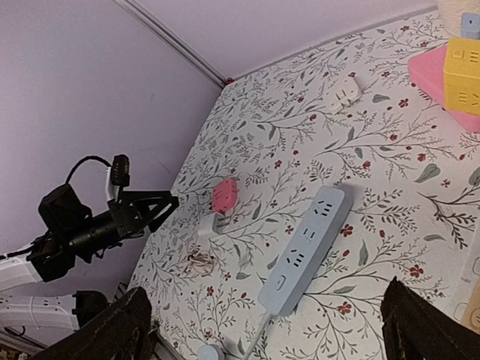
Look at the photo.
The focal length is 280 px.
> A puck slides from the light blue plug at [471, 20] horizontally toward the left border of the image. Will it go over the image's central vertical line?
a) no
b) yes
b) yes
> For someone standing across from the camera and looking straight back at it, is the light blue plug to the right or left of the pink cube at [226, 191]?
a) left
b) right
a) left
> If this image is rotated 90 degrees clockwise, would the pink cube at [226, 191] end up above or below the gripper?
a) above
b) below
a) above
